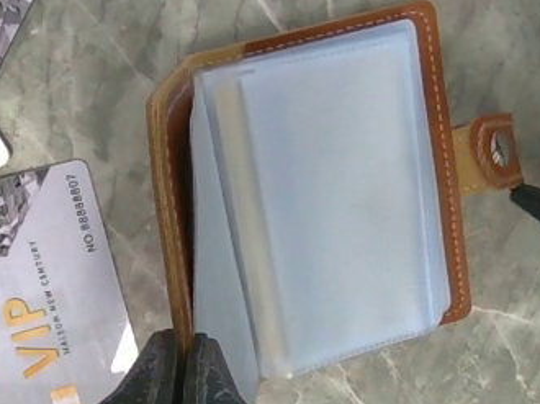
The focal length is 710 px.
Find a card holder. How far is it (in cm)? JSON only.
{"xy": [275, 74], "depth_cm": 18.9}
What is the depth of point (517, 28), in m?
0.22
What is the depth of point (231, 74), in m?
0.19
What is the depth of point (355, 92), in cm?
19.4
